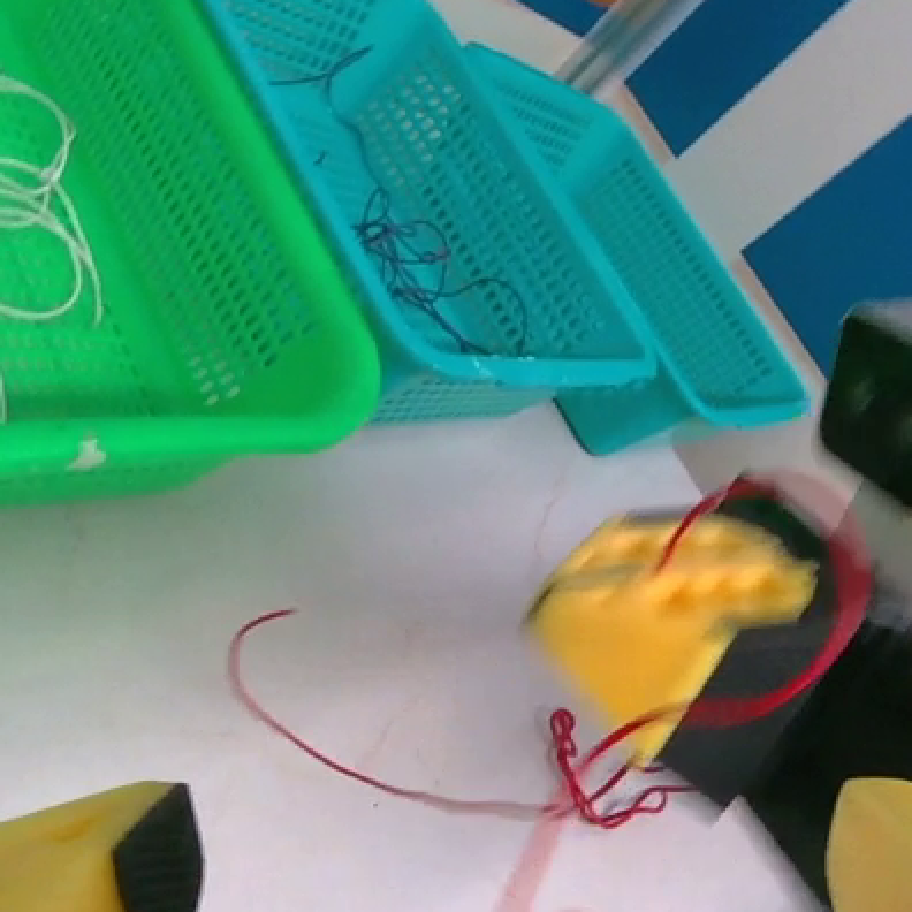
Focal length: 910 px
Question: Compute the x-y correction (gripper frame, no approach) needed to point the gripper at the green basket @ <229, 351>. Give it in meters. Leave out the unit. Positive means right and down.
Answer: (-0.126, 0.049)

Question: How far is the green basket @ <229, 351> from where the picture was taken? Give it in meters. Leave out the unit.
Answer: 0.409

